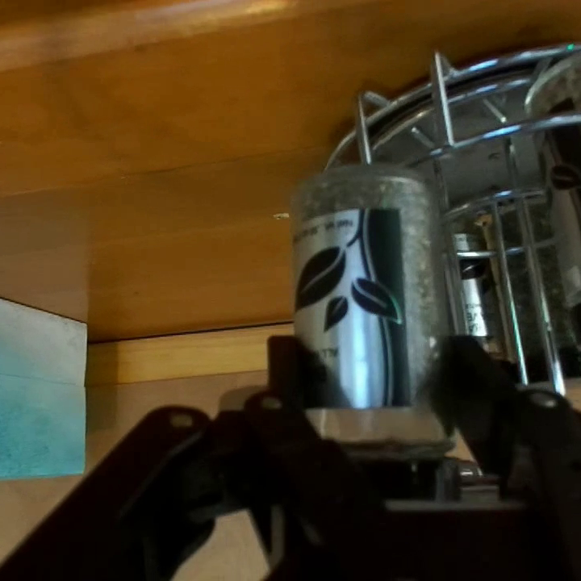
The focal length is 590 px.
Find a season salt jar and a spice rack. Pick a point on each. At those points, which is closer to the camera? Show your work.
Season salt jar: at (369, 257), depth ≈ 15.4 cm
Spice rack: at (473, 94), depth ≈ 20.2 cm
Compare the depths: 15.4 < 20.2
Closer to the camera: season salt jar
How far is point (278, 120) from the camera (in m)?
0.233
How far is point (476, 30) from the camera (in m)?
0.191
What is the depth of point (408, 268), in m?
0.154
